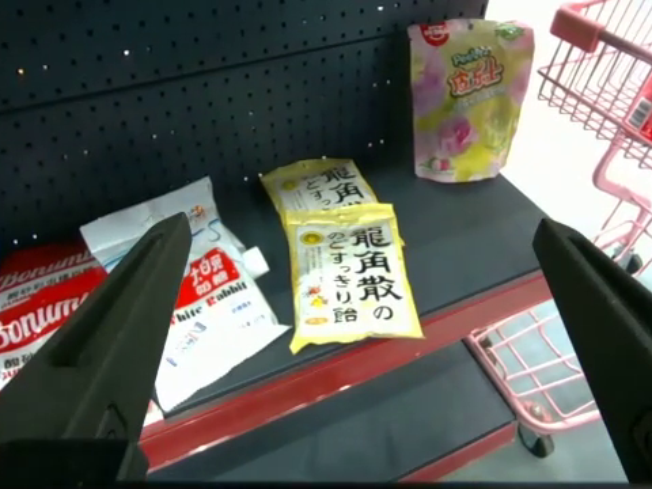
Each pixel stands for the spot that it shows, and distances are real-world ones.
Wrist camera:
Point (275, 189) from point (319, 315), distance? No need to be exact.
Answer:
Around 9 inches.
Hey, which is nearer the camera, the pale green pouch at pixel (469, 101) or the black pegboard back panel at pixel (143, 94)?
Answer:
The black pegboard back panel.
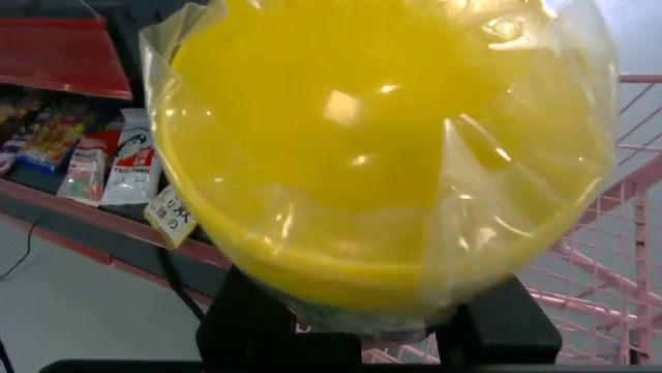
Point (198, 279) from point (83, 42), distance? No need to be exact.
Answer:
Around 38 inches.
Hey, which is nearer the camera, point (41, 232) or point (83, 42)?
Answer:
Point (83, 42).
